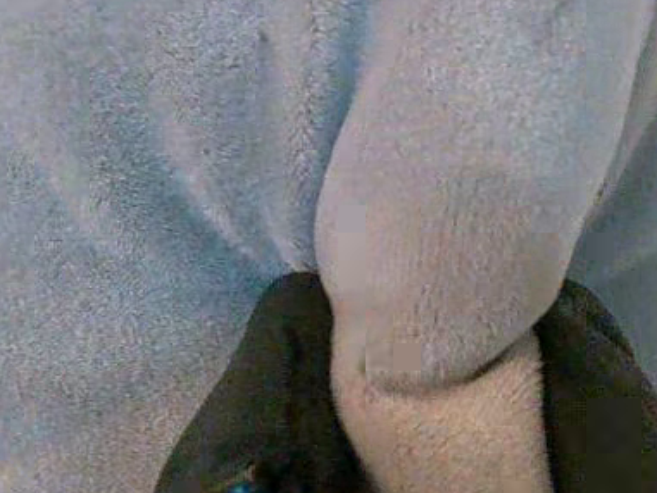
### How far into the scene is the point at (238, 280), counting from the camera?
Somewhere near 9 centimeters.

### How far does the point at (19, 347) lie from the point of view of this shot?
It's 10 centimeters away.

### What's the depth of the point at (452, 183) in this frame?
Around 6 centimeters.

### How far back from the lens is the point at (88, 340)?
Roughly 10 centimeters.

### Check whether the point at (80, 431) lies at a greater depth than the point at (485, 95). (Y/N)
Y

